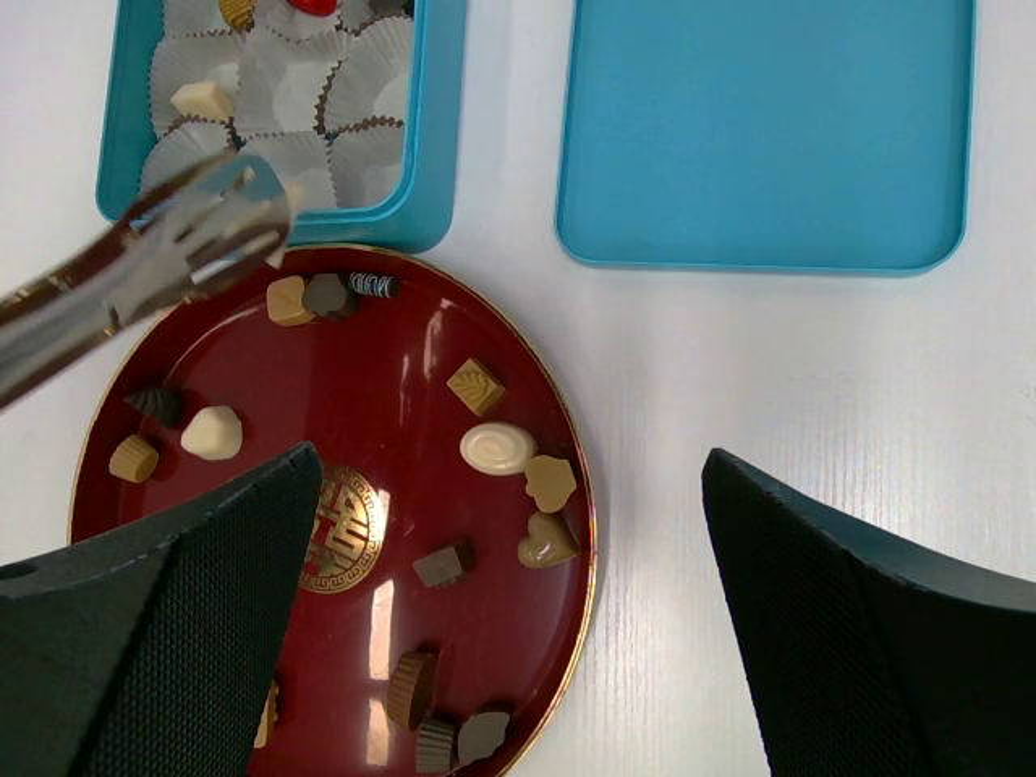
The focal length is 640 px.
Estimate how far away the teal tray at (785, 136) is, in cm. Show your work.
Real size ~ 19.1 cm
Edge pixels: (566, 127), (969, 138)
Size in the image = sqrt((969 - 566)**2 + (138 - 127)**2) = 403 px
Depth = focal length * real size / size in the image = 640 * 19.1 / 403 = 30.3 cm
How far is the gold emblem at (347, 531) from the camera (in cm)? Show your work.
Real size ~ 6.3 cm
Edge pixels: (334, 592), (360, 476)
Size in the image = sqrt((360 - 334)**2 + (592 - 476)**2) = 119 px
Depth = focal length * real size / size in the image = 640 * 6.3 / 119 = 33.9 cm
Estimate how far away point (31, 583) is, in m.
0.070
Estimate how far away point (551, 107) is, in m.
0.343
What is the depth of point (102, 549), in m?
0.085
